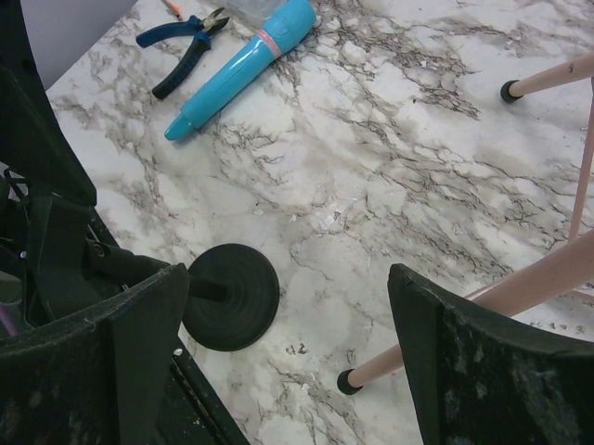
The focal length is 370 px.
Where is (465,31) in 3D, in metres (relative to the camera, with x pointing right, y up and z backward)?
(0.182, 0.214, -0.395)

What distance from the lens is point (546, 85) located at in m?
0.262

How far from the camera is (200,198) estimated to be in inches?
16.95

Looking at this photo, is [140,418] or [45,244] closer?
[140,418]

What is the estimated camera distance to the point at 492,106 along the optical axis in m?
0.360

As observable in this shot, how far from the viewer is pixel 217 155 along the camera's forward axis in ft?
1.451

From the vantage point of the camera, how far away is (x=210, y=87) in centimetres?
43.4

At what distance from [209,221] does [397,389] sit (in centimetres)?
26.1

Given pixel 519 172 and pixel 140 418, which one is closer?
pixel 140 418

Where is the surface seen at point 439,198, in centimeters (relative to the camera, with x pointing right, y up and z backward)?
(13.4, 2.5, -34.8)

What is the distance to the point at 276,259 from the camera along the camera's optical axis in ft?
1.241

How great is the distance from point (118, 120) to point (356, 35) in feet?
1.135

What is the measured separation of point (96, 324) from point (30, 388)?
2.3 cm

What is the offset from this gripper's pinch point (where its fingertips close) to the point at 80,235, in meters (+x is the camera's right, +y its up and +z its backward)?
(-0.111, 0.014, -0.043)

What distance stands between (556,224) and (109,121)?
0.559 m

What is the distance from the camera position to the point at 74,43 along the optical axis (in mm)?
601

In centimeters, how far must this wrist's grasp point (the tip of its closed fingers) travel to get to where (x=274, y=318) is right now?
22.3

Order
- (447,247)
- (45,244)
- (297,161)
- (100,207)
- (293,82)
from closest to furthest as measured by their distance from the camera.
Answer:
(45,244) < (447,247) < (297,161) < (293,82) < (100,207)

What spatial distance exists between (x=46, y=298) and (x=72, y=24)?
1.988 ft

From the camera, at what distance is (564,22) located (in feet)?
1.197

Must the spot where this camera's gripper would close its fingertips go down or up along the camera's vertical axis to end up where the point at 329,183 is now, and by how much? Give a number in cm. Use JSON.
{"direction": "up", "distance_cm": 6.4}

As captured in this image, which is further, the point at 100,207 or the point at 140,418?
the point at 100,207

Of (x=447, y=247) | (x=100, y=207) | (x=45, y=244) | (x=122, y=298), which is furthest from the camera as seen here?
(x=100, y=207)

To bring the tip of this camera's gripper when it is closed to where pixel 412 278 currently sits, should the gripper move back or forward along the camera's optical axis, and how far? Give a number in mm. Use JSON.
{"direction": "back", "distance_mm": 30}

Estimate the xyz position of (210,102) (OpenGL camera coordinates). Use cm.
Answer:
(-10.8, 14.8, -43.7)

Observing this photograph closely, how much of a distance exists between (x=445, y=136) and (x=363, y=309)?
0.626 ft

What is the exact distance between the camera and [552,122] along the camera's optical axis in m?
0.338
